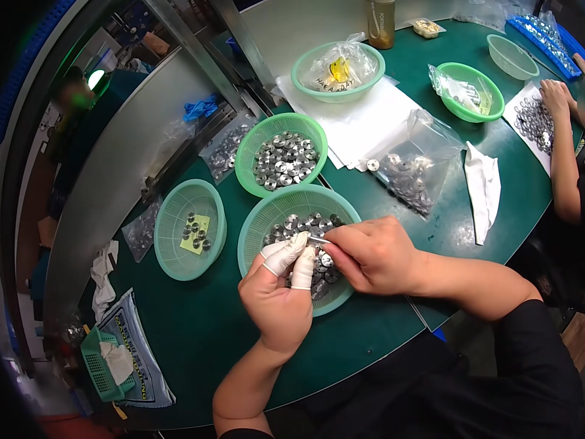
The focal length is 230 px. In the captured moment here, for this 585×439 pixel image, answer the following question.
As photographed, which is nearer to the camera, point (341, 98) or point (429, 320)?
point (429, 320)

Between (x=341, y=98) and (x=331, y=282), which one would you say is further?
(x=341, y=98)

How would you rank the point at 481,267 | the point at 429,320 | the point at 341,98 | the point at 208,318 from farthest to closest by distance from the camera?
the point at 208,318, the point at 341,98, the point at 429,320, the point at 481,267

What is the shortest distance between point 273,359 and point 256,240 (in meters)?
0.195

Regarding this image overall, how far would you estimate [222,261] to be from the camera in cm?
41.1

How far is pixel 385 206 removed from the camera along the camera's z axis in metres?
0.351

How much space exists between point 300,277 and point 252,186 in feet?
0.658

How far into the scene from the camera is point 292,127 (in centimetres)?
40.5

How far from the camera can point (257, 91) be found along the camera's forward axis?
1.630 feet

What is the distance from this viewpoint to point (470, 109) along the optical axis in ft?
1.011

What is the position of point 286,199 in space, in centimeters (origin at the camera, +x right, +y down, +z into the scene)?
(-1.0, -3.2, 35.5)

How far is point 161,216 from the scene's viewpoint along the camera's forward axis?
0.416 metres

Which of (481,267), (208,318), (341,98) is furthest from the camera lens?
(208,318)

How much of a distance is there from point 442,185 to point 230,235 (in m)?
0.395

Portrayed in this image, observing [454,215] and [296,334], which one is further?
[454,215]

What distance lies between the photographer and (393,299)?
324 millimetres

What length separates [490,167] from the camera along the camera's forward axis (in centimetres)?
28.3

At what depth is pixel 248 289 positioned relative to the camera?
213 millimetres

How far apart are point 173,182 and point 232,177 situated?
0.545ft

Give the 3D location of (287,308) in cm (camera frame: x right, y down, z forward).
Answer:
(-0.6, 9.0, 21.5)

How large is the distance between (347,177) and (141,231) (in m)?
0.504

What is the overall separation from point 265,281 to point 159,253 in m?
0.315

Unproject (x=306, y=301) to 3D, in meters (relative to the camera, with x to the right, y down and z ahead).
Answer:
(0.013, 0.085, 0.223)
